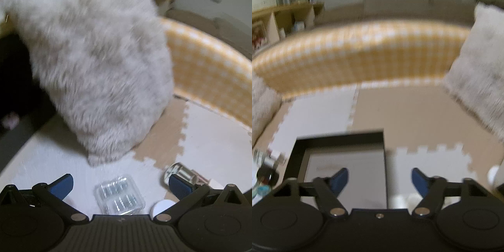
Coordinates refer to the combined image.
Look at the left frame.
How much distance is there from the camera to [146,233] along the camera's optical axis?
0.046 m

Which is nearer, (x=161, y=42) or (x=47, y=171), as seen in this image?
(x=47, y=171)

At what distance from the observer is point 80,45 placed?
156 mm

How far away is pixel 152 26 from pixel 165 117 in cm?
24.6

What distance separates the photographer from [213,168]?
0.291m

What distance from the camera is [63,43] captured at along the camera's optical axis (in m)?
0.143

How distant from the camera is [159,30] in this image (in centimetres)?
28.0

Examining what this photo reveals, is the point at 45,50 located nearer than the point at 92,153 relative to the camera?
Yes

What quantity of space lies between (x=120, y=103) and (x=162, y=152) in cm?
15.5

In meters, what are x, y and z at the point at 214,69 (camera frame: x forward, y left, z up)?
(0.352, -0.263, 0.174)

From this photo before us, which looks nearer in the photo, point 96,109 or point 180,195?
point 180,195

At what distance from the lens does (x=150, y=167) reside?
28.2cm

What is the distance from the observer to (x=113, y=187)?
24.5 centimetres

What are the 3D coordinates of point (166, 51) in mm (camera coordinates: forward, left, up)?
(314, -100, 186)

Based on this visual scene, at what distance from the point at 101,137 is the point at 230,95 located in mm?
431

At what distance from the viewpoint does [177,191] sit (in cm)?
11.6

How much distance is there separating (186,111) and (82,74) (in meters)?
0.358
